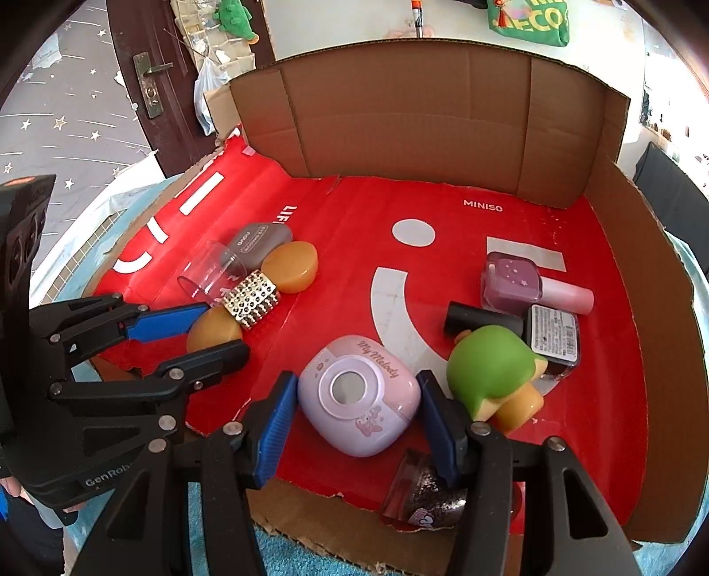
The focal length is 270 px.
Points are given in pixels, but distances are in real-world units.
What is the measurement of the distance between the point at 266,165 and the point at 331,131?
0.273ft

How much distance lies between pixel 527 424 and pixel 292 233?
7.69 inches

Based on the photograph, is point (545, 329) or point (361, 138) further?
point (361, 138)

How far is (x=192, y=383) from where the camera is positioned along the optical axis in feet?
0.343

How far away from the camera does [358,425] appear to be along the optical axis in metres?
0.096

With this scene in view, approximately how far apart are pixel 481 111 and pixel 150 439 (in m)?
0.277

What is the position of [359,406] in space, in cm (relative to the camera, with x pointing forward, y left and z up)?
(9.8, -0.1, -3.7)

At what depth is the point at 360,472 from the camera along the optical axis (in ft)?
0.343

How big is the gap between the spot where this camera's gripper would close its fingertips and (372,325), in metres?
0.035

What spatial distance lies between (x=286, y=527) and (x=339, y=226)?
0.196 m

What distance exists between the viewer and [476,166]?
0.649 feet

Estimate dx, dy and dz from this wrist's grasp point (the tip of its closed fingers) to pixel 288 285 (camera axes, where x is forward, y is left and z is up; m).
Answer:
(0.026, 0.040, 0.050)

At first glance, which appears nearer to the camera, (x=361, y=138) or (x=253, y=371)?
(x=253, y=371)

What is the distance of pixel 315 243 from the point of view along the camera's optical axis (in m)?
0.197

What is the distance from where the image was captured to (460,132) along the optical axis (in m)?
0.179

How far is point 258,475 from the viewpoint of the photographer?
62 millimetres

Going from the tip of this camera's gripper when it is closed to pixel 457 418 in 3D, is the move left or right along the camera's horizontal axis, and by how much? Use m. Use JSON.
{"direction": "right", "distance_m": 0.034}

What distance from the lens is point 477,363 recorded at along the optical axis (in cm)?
9.5

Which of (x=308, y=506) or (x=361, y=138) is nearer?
(x=308, y=506)

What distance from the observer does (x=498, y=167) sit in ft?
0.620

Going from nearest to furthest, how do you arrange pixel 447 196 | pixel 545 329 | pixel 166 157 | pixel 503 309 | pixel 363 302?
pixel 545 329
pixel 503 309
pixel 363 302
pixel 447 196
pixel 166 157

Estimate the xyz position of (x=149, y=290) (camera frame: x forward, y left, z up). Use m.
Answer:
(0.171, 0.165, 0.014)

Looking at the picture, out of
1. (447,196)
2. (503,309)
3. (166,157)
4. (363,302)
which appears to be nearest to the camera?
(503,309)

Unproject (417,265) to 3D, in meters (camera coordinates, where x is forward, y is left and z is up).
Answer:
(0.172, -0.041, 0.028)

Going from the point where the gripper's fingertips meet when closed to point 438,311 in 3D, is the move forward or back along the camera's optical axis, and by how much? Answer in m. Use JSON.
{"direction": "forward", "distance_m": 0.021}

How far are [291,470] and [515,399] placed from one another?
0.100 meters
